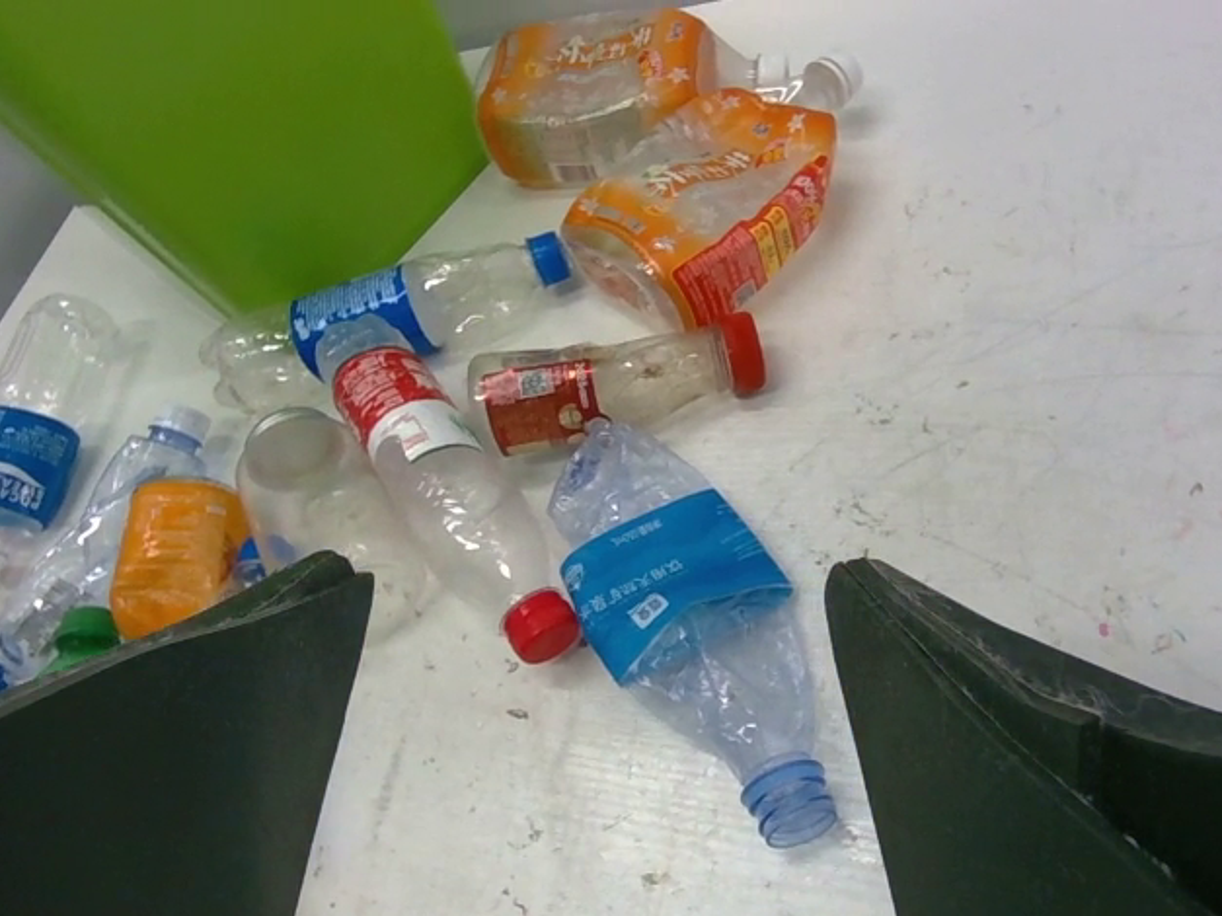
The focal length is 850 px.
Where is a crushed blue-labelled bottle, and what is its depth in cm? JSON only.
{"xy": [4, 488], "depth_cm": 54.5}
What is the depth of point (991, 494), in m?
0.375
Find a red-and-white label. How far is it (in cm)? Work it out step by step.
Location: (394, 404)
Edges: (359, 439), (439, 386)
Apparent size = sqrt((439 - 359)**2 + (439 - 386)**2) = 96 px
Real size ~ 4.9 cm
Depth = focal length * real size / apparent size = 850 * 4.9 / 96 = 43.4 cm
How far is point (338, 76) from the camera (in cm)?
50.8
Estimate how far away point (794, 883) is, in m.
0.322
